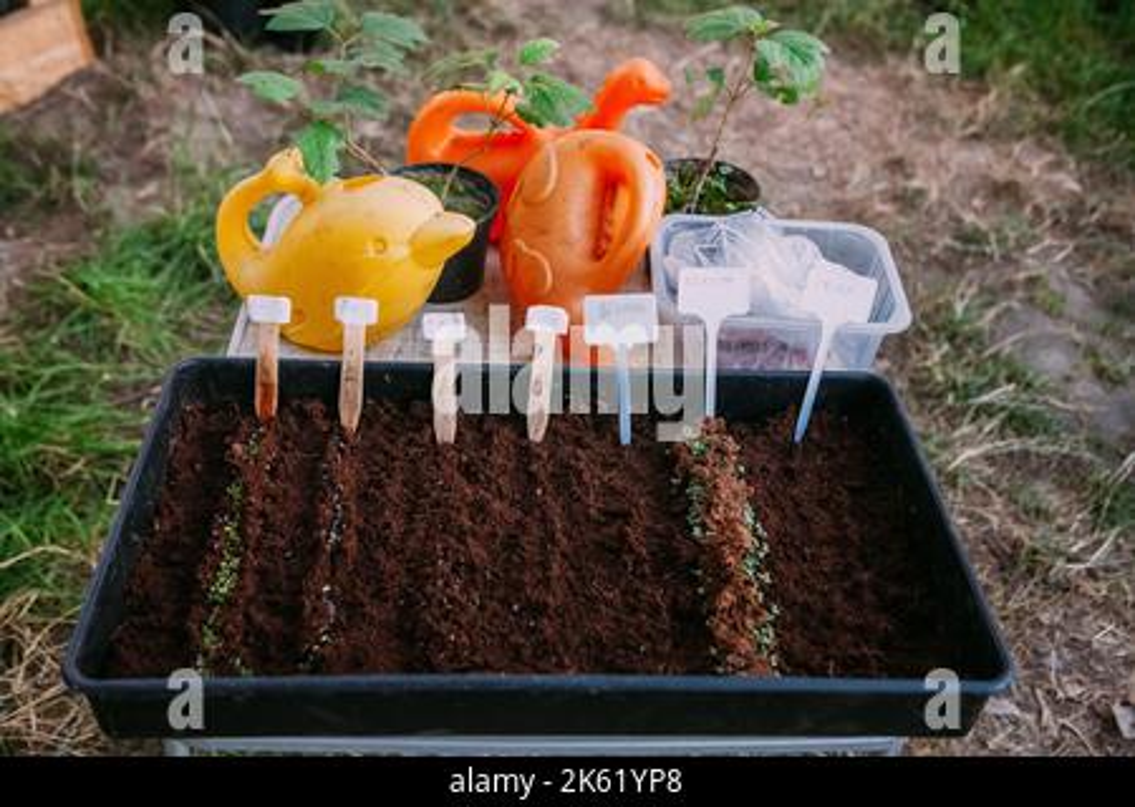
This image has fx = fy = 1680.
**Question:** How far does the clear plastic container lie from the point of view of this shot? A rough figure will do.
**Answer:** 1.21 m.

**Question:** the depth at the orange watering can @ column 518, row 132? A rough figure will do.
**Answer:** 1.34 m.

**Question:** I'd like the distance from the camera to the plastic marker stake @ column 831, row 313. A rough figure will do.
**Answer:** 1.17 m.

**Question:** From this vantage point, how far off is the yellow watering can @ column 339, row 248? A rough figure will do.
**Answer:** 1.19 m.

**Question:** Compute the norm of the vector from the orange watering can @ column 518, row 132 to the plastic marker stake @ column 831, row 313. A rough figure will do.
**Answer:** 0.32 m.

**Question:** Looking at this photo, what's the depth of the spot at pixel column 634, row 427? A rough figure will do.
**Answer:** 1.19 m.

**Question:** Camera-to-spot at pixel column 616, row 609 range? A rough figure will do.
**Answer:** 1.07 m.

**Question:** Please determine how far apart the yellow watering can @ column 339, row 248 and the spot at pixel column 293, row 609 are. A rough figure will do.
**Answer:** 0.28 m.

